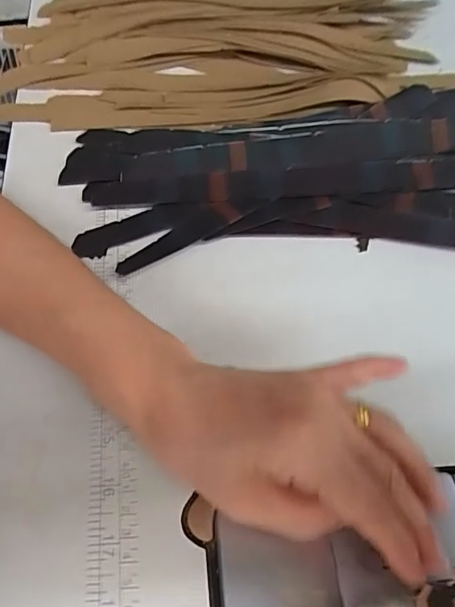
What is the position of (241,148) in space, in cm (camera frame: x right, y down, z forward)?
(0.8, -10.3, 33.1)

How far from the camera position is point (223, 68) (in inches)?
15.81

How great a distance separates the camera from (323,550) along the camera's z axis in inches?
9.01

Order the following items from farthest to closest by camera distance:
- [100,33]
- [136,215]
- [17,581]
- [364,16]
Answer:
[364,16] > [100,33] > [136,215] > [17,581]

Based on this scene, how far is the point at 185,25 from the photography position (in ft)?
1.35

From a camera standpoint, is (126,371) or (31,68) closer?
(126,371)

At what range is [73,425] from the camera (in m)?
0.24

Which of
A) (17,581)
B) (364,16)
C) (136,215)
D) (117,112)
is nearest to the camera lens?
(17,581)

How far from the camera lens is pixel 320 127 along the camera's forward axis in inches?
13.74

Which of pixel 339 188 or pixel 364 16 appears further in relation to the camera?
pixel 364 16

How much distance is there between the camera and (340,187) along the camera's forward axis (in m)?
0.34

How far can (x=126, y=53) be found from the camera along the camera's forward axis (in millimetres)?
396

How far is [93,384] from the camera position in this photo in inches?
8.86

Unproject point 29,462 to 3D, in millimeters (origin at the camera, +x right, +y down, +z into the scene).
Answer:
(-98, 78, 232)

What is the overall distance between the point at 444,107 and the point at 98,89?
10.08 inches

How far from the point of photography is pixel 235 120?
0.37 metres

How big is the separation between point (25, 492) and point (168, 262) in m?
0.15

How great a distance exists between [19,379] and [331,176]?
0.23 metres

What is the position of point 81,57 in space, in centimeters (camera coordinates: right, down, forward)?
(-12.2, -20.4, 39.5)

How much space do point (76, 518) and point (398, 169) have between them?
0.29 m

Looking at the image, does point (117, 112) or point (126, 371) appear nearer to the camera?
point (126, 371)

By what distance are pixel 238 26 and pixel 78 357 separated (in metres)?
0.33

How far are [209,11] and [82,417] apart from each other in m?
0.36
